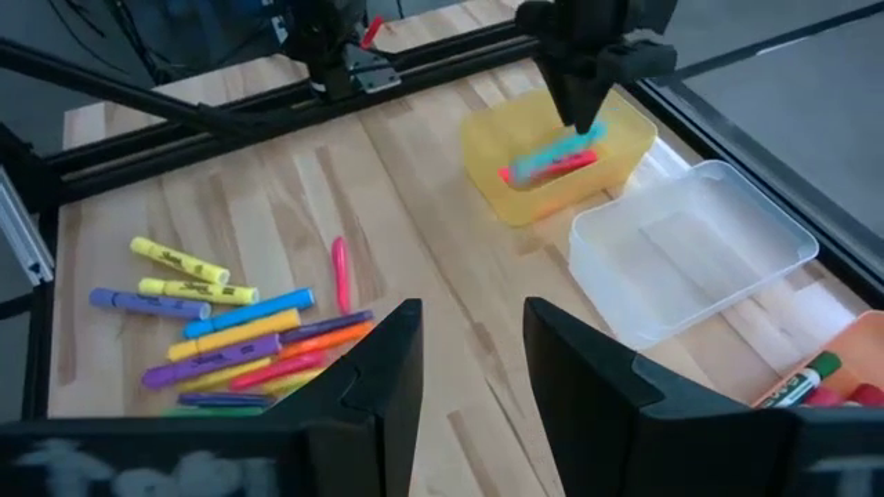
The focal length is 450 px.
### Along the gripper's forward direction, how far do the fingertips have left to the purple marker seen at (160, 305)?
Around 28.8 cm forward.

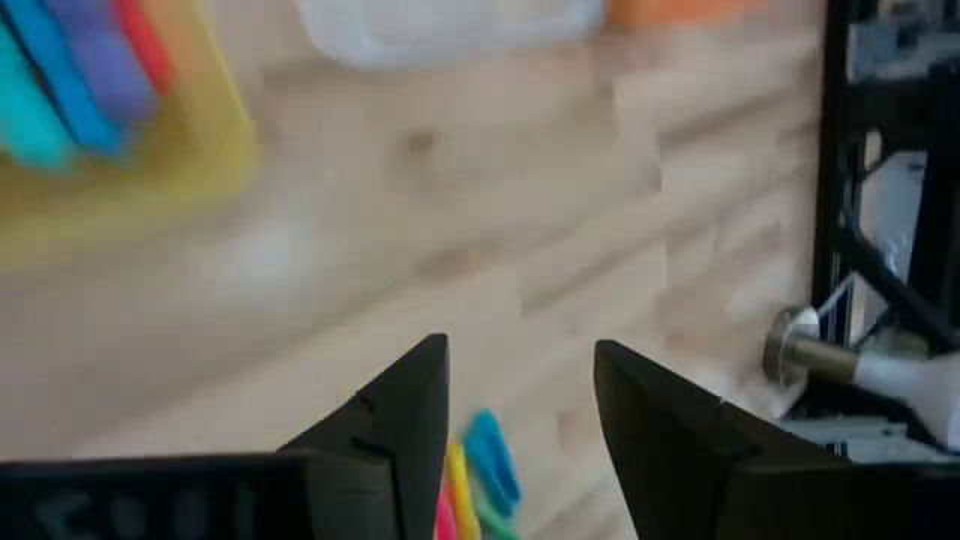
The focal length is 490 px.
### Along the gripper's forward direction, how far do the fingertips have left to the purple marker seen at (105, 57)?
Around 6.4 cm forward.

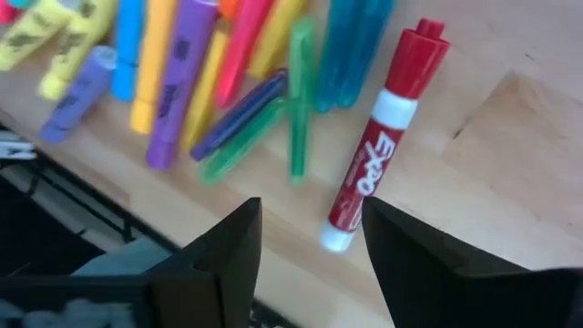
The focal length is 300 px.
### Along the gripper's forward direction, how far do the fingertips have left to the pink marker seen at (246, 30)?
Around 5.7 cm forward.

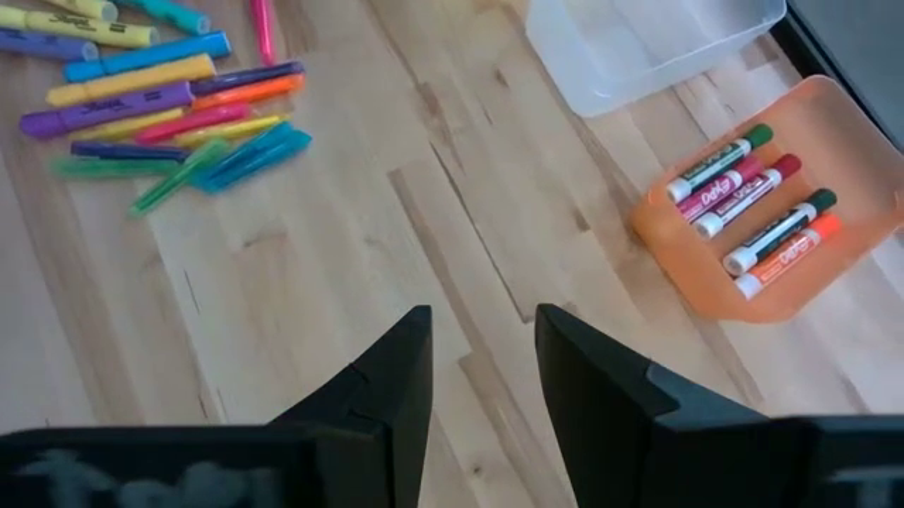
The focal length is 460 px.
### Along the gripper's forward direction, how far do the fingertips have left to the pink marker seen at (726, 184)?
Around 27.7 cm forward.

